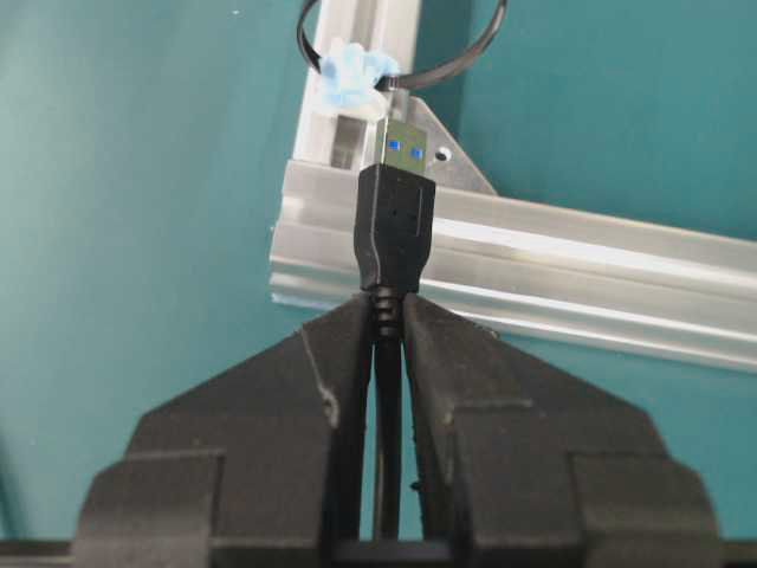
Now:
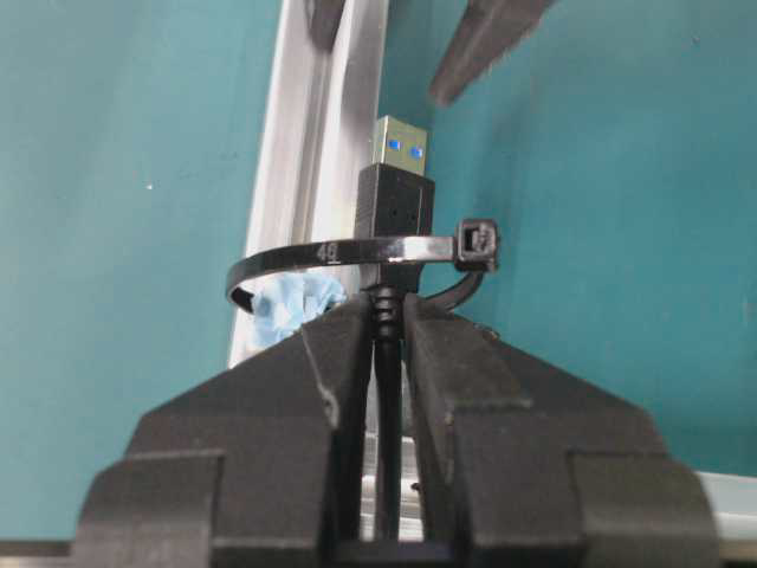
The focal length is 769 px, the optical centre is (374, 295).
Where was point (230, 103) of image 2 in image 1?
out of view
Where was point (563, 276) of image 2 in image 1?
[602, 98]
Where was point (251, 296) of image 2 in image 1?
[318, 57]
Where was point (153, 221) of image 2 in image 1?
[237, 38]
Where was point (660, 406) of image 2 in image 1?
[693, 212]
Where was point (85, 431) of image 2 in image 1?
[179, 197]
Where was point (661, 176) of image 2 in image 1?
[698, 20]
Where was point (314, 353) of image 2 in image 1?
on the gripper
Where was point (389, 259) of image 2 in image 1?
moved
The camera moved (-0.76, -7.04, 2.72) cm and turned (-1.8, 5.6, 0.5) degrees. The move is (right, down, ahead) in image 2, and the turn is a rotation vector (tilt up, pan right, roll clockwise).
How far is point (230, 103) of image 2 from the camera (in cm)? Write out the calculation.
In image 1: out of view, so can't triangulate
Estimated depth ≈ 23.0 cm
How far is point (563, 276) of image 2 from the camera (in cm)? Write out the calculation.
In image 1: (602, 98)
Lens distortion: small
Corrected for the turn = (602, 98) rotated by (1.8, -5.6, -0.5) degrees = (522, 75)
Disparity in y = 75 - 276 = -201 px
Pixels from centre = 75 - 295 = -220 px
Depth = (focal length * move down - pixels from centre * move ahead) / disparity = (769 * (-7.04) - (-220) * 2.72) / (-201) = (-5413.76 - (-598.4)) / (-201) = -4815.36 / (-201) = 24.0 cm
